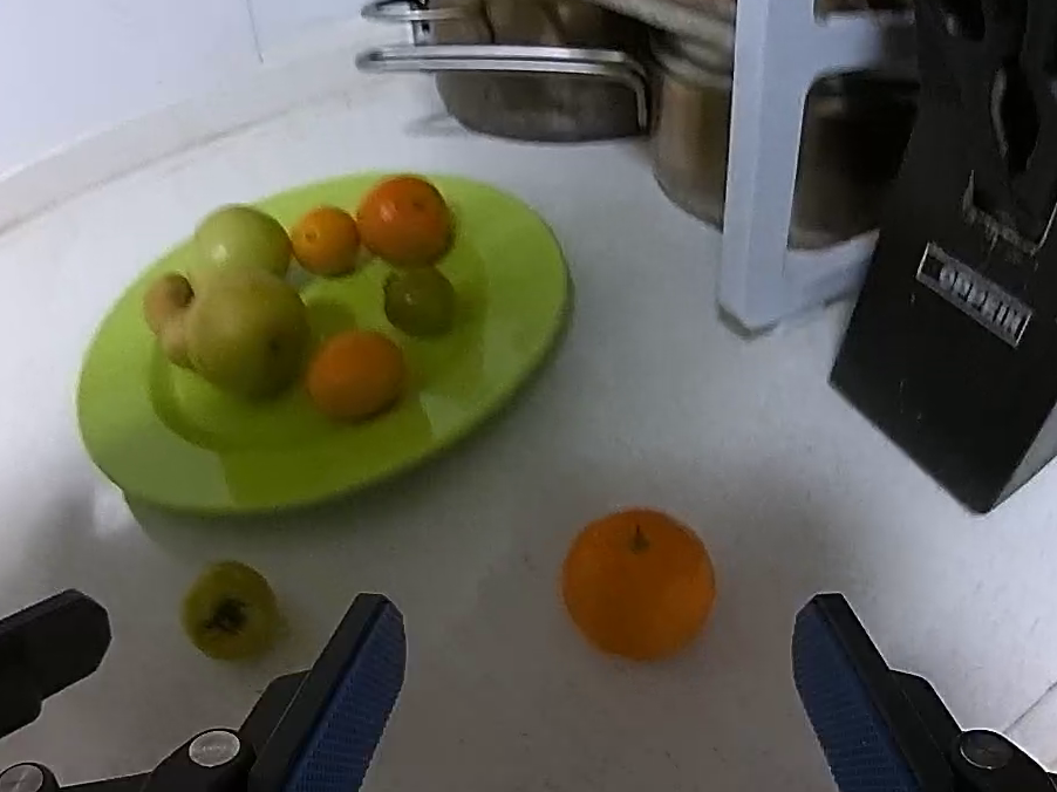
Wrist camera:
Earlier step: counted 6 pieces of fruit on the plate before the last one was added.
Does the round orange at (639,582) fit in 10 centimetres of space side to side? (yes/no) Yes.
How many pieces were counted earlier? 6 pieces of fruit were counted earlier.
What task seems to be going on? Putting fruit on a plate
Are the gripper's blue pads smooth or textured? Textured
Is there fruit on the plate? Yes, several pieces.
